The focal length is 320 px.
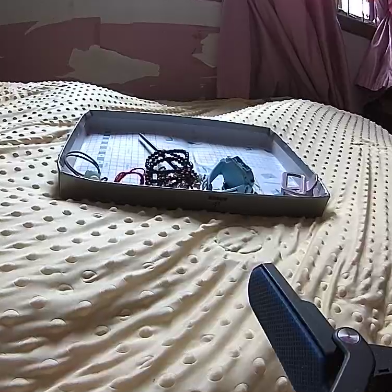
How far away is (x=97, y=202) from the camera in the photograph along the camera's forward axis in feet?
1.099

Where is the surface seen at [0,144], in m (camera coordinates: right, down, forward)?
(-0.281, -0.074, 0.400)

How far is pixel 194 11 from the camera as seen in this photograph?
117.2 centimetres

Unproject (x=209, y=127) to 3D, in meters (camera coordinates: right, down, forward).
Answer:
(0.028, -0.122, 0.576)

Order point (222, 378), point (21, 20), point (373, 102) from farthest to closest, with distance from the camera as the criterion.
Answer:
point (373, 102) → point (21, 20) → point (222, 378)

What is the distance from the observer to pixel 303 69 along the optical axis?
1243 millimetres

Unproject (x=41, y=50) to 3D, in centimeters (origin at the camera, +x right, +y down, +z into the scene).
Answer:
(-61.7, -61.2, 112.4)

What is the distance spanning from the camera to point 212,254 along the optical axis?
29.8cm

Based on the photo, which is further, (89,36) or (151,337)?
(89,36)

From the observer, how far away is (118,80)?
1233 millimetres

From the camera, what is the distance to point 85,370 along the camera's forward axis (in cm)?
16.6

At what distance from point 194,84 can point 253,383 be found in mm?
1248

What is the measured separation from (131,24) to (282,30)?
0.634 metres

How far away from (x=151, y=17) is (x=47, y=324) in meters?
1.268

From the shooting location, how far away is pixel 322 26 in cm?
111.8

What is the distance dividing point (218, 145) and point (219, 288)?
1.136ft

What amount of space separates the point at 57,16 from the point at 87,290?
1277 mm

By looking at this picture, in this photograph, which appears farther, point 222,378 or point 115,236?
point 115,236

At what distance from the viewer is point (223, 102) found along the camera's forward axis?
116.9 centimetres

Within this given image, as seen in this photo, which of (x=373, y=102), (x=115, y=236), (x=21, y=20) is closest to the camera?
(x=115, y=236)

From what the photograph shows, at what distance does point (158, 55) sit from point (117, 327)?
1.216 metres

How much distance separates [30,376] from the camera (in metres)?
0.150

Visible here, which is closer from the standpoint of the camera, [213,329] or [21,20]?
[213,329]
